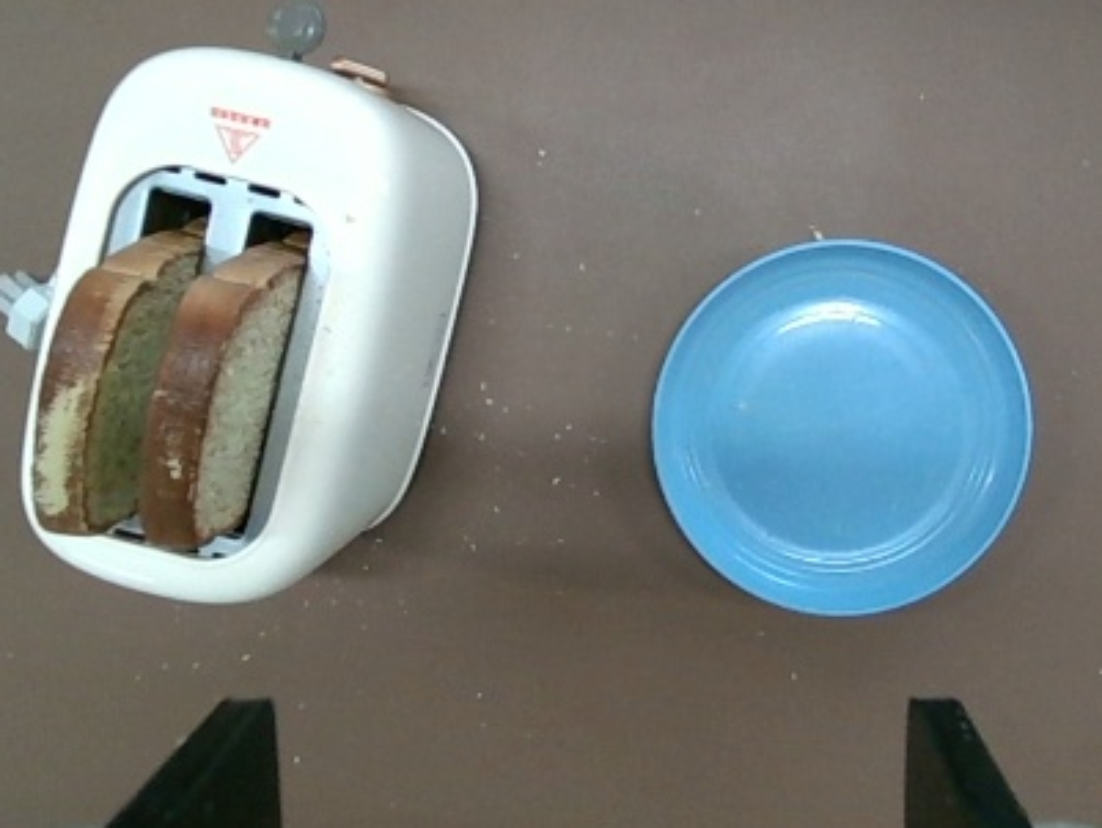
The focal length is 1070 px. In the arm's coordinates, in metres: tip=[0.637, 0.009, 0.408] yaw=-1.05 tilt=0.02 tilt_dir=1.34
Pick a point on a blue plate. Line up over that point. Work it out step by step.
Blue plate: pixel (839, 400)
Going straight down, the gripper lands at: (657, 380)
Error right in the image ≈ 0.098 m
Error up in the image ≈ -0.015 m
Image right, in the arm's axes = (cos(yaw), sin(yaw)) = (cos(-1.05), sin(-1.05)) = (0.498, -0.867)
Image up, in the arm's axes = (-sin(yaw), cos(yaw)) = (0.867, 0.498)
Move = error right × image right + error up × image up = 0.098 × (0.498, -0.867) + (-0.015) × (0.867, 0.498) = (0.036, -0.092) m
New position = tip + move = (0.637, 0.009) + (0.036, -0.092) = (0.673, -0.083) m
Distance to move = √(0.036² + (-0.092)²) = 0.099 m
Lined up before moving (within 0.02 m)? 0.099 ≥ 0.02, so no
